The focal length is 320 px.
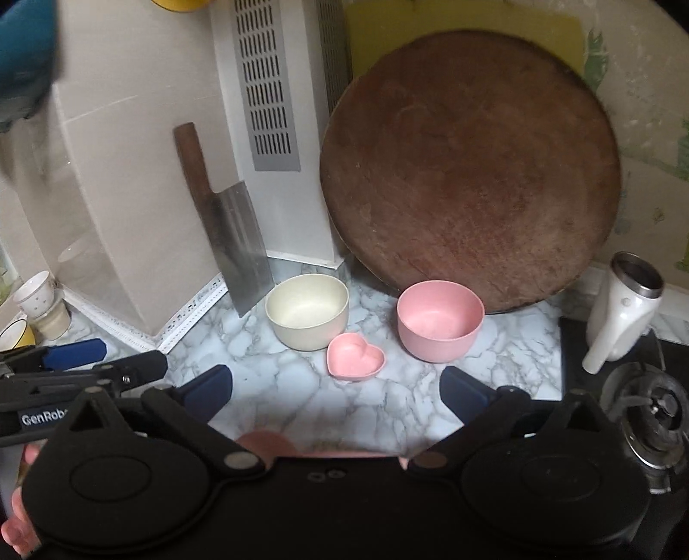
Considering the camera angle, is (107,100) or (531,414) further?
(107,100)

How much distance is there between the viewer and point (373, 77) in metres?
0.28

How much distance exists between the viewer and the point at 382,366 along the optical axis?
37.6cm

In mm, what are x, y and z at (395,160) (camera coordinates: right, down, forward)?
(66, -152, 340)

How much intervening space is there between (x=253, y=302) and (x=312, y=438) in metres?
0.26

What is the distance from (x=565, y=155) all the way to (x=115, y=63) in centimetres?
50.1

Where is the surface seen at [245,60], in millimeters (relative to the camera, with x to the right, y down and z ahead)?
(-124, -312, 333)

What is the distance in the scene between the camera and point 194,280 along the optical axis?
0.42 metres

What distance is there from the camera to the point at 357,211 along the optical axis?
0.40 meters

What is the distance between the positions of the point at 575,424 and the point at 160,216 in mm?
422

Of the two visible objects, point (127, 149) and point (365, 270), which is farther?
point (365, 270)

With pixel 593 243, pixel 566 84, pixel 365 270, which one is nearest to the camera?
pixel 566 84

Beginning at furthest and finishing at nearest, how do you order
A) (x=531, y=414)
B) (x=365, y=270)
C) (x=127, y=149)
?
(x=365, y=270)
(x=127, y=149)
(x=531, y=414)

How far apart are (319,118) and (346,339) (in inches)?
11.36

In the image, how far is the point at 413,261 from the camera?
428mm

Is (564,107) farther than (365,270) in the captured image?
No

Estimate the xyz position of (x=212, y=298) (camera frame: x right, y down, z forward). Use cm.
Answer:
(-18.6, 0.8, 45.1)

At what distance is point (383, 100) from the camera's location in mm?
297

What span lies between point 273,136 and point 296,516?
1.454 ft

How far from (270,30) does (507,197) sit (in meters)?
0.36

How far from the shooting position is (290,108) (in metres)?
0.36

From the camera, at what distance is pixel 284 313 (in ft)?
1.54

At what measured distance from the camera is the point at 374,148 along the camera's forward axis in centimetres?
33.9
